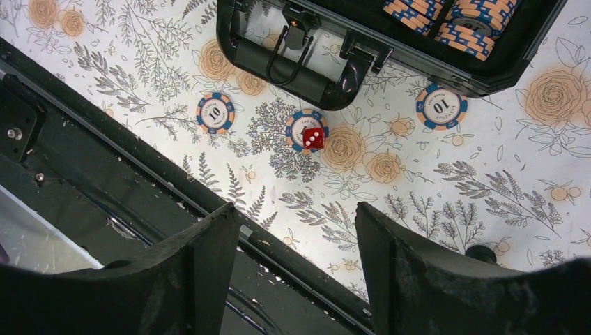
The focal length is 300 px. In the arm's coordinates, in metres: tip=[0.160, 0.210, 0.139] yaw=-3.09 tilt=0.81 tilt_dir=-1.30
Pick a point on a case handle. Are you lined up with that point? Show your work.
Case handle: pixel (327, 100)
Going straight down, the gripper lands at: (330, 177)
Error right in the image: about 0.000 m
Error up in the image: about 0.068 m
Image right, in the arm's axes = (cos(yaw), sin(yaw)) = (cos(-3.09), sin(-3.09)) = (-0.999, -0.052)
Image up, in the arm's axes = (-sin(yaw), cos(yaw)) = (0.052, -0.999)
Move = error right * image right + error up * image up = 0.000 * (-0.999, -0.052) + 0.068 * (0.052, -0.999) = (0.004, -0.068) m
Goal = tip + move = (0.160, 0.210) + (0.004, -0.068) = (0.164, 0.142) m
Length of the move = sqrt(0.004^2 + (-0.068)^2) = 0.068 m
Lined up (within 0.02 m)? 0.068 >= 0.02, so no
